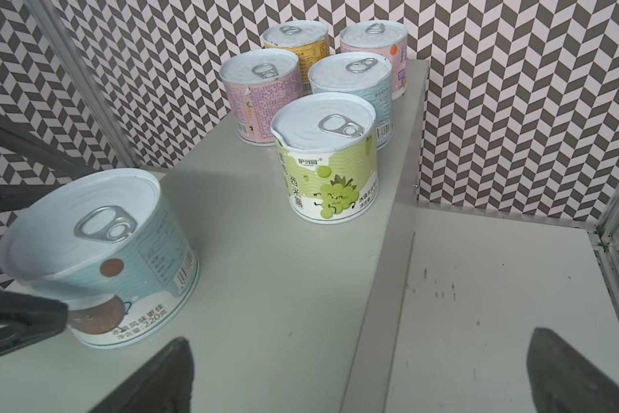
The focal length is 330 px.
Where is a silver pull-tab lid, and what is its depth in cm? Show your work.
Location: (118, 228)
Edges: (80, 219), (136, 227)
Size in the image = √((136 - 80)² + (227 - 219)²) = 57 px
Actual size ≈ 3.3 cm
Distance = focal length × actual size / size in the image = 330 × 3.3 / 57 = 19.1 cm
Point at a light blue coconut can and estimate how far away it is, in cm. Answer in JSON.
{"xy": [98, 250], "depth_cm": 16.5}
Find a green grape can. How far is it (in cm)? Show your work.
Location: (324, 127)
Edges: (322, 93), (328, 223)
Size in the image = √((328 - 322)² + (223 - 93)²) = 130 px
Actual size ≈ 9.2 cm
Distance = focal length × actual size / size in the image = 330 × 9.2 / 130 = 23.4 cm
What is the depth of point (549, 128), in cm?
56.6
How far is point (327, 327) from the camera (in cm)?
18.3
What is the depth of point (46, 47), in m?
0.699
